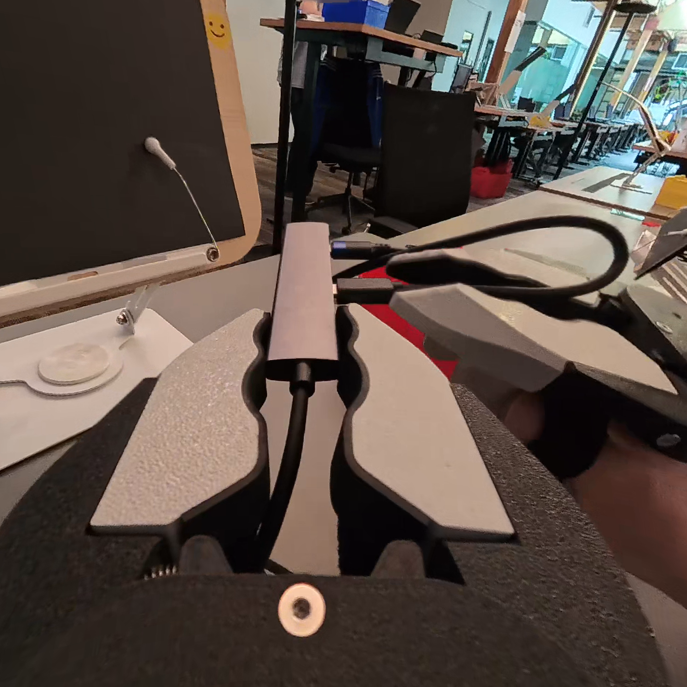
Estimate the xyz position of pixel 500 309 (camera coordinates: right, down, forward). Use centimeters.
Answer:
(5.1, -1.1, 13.4)

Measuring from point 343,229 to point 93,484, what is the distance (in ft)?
9.94

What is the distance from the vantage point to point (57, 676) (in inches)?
1.61

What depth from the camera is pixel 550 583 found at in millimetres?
60

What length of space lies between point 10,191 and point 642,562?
14.94 inches

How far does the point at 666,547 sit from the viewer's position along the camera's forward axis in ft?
0.57

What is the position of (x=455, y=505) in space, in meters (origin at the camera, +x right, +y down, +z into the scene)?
(0.019, 0.028, 0.069)

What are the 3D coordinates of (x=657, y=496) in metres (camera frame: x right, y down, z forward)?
(0.123, 0.060, 0.168)

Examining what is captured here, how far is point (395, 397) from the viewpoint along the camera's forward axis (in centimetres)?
9.1

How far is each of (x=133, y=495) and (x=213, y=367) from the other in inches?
1.45

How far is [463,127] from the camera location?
58.86 inches

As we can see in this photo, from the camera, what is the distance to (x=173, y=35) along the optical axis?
278 mm

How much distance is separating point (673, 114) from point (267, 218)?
5.68 meters

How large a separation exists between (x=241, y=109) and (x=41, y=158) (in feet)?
0.56

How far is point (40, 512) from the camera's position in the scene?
6.0 cm

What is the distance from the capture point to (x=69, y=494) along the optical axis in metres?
0.06

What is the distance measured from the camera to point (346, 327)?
0.12 metres
